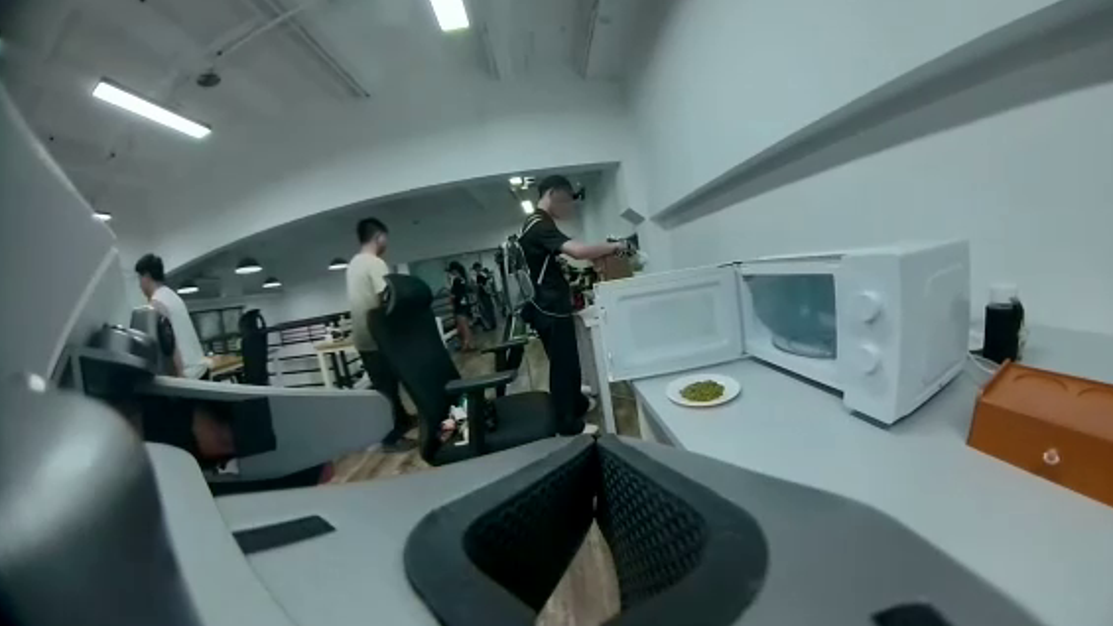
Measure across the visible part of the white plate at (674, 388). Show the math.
True span ≈ 15.2 cm
Edge pixels: (666, 390), (739, 390)
Span in the image = 739 − 666 = 73 px
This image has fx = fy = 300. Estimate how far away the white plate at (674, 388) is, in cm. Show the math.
Depth = focal length × true span / span in the image = 300 × 15.2 / 73 = 62.5 cm
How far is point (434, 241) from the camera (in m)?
4.81
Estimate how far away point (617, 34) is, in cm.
230.5
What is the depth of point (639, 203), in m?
3.03
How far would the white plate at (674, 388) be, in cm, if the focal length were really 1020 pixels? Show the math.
Depth = focal length × true span / span in the image = 1020 × 15.2 / 73 = 212.4 cm
